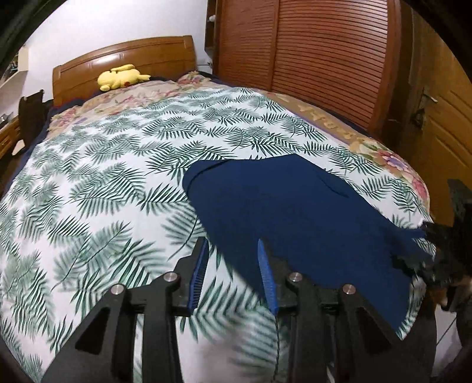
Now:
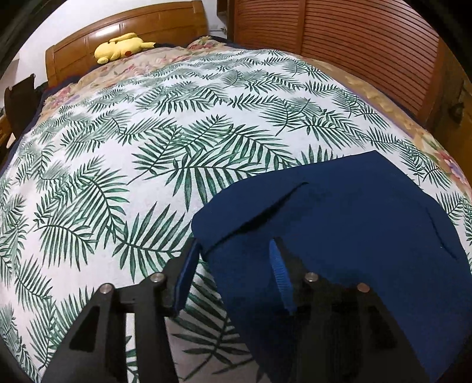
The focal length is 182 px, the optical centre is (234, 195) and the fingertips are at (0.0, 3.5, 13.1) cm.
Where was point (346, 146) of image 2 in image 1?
[278, 154]
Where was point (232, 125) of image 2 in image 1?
[206, 146]
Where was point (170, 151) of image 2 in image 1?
[169, 160]
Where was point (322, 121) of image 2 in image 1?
[265, 141]
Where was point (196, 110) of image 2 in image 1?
[184, 137]
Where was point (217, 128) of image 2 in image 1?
[196, 148]
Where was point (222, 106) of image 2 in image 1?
[201, 135]
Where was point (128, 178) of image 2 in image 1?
[144, 173]
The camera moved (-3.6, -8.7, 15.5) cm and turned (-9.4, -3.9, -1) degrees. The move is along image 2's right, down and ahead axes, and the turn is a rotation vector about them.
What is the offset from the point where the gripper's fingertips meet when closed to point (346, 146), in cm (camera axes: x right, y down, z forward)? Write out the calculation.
Match in image 1: (278, 154)
Lens distortion: too large to triangulate
Estimated depth ≈ 23.2 cm
Right of the camera ≈ 17.2 cm
Down from the camera ≈ -7.6 cm
Offset = (right, down, depth) - fingertips = (17.2, -7.6, 23.2) - (0.0, 3.5, 13.1) = (17.2, -11.1, 10.1) cm
Between the fingers? no
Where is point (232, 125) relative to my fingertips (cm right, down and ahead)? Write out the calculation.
Match in image 1: (206, 146)
Lens distortion: too large to triangulate
Estimated depth ≈ 25.7 cm
Right of the camera ≈ -0.2 cm
Down from the camera ≈ -10.5 cm
Offset = (right, down, depth) - fingertips = (-0.2, -10.5, 25.7) - (0.0, 3.5, 13.1) = (-0.2, -14.0, 12.6) cm
Between the fingers? no
